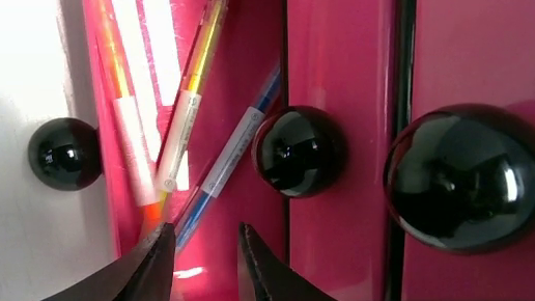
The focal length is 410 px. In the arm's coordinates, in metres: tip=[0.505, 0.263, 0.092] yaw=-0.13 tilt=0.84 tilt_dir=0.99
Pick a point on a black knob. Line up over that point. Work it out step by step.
Black knob: pixel (467, 178)
Going straight down, the gripper lands at: (162, 206)
Error right in the image ≈ 0.015 m
Error up in the image ≈ 0.029 m
Image right, in the arm's axes = (cos(yaw), sin(yaw)) = (cos(-0.13), sin(-0.13)) = (0.992, -0.130)
Image up, in the arm's axes = (-sin(yaw), cos(yaw)) = (0.130, 0.992)
Move = error right × image right + error up × image up = 0.015 × (0.992, -0.130) + 0.029 × (0.130, 0.992) = (0.019, 0.027) m
Goal = tip + move = (0.505, 0.263) + (0.019, 0.027) = (0.524, 0.290) m
Length of the move = √(0.019² + 0.027²) = 0.033 m
Lined up already (within 0.02 m)? 0.033 ≥ 0.02, so no
